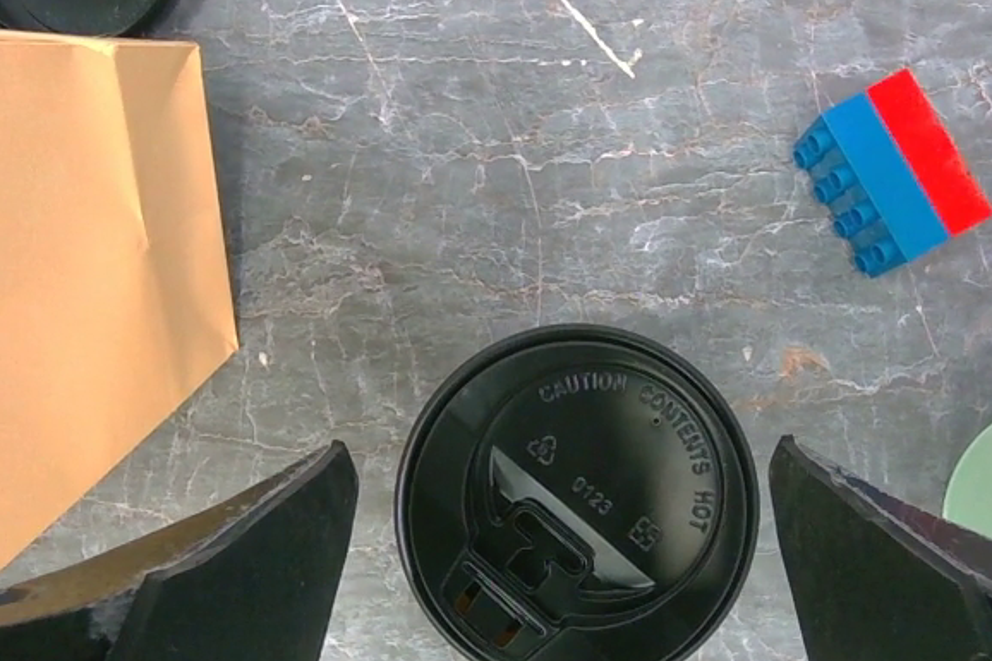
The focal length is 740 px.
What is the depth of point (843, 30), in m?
0.309
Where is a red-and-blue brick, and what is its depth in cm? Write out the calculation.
Position in the image: (898, 193)
Endpoints: (845, 102), (931, 248)
Size in pixels = sqrt((931 - 845)^2 + (248 - 102)^2) = 169 px
Actual size: about 6.3 cm
Distance from the camera = focal length * actual size / size in pixels = 740 * 6.3 / 169 = 27.6 cm
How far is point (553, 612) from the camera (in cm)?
17.1
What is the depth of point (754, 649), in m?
0.287
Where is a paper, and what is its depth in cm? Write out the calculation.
Position in the image: (40, 315)
Endpoints: (41, 35), (41, 531)
Size in pixels = 531 - 35 = 496 px
Actual size: about 11.8 cm
Distance from the camera = focal length * actual size / size in pixels = 740 * 11.8 / 496 = 17.6 cm
